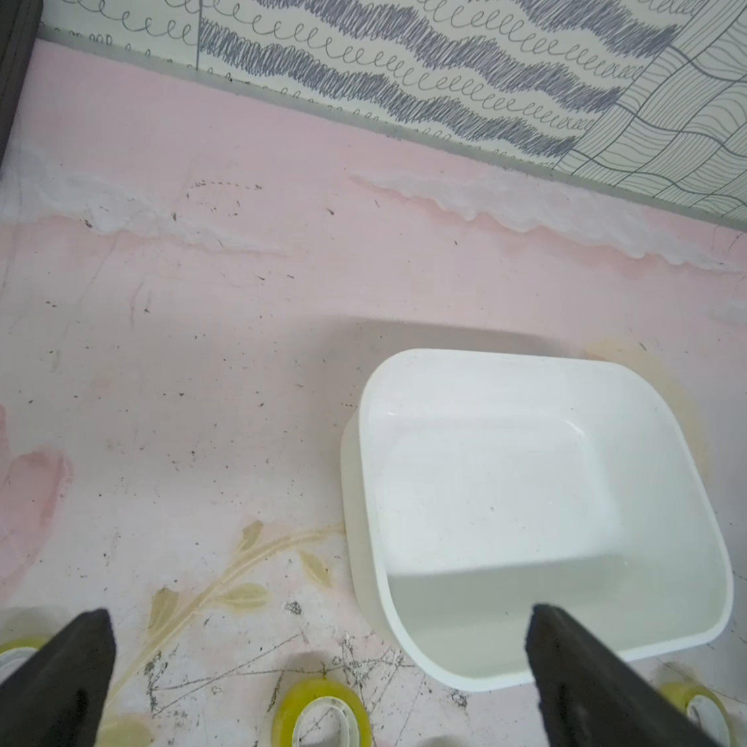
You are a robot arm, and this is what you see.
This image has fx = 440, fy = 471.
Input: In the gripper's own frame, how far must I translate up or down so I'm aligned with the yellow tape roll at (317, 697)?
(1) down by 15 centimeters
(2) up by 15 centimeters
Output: (1) down by 15 centimeters
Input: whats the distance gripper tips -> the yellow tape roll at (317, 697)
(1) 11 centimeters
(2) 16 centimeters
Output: (2) 16 centimeters
